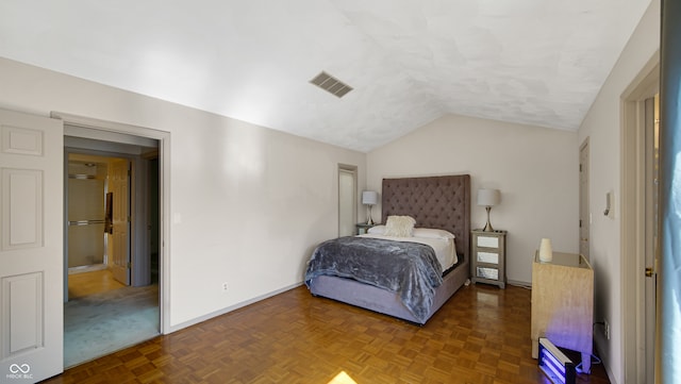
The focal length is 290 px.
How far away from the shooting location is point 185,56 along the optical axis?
8.09 ft

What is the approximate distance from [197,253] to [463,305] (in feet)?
10.8

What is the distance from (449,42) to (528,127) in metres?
2.86

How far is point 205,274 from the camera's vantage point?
3287 mm

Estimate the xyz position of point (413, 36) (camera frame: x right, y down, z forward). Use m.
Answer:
(0.62, -1.33, 2.47)

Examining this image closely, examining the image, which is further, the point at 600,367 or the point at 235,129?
the point at 235,129

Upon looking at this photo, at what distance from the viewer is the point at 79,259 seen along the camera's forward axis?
18.5 ft

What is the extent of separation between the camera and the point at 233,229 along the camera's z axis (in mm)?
3594

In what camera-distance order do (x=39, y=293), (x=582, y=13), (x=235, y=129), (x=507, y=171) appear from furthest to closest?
(x=507, y=171)
(x=235, y=129)
(x=39, y=293)
(x=582, y=13)

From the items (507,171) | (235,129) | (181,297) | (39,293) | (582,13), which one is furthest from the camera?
(507,171)

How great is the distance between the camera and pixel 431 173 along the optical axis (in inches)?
207

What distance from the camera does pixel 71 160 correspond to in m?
5.59

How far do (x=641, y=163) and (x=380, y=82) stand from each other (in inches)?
99.9

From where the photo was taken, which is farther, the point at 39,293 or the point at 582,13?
the point at 39,293

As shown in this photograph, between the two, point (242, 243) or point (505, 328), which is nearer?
point (505, 328)

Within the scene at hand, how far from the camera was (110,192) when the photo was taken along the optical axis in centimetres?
558

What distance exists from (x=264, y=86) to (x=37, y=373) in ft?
9.98

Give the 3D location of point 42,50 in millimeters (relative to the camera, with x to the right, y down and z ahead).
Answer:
(-2170, -1029, 2107)

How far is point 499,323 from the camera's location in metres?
3.19

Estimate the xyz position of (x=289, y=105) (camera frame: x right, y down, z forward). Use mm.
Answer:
(-636, -1085, 3648)

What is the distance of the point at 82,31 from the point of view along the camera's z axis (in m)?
2.05

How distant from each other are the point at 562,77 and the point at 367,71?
1.83 meters

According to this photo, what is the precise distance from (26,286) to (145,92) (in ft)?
5.95
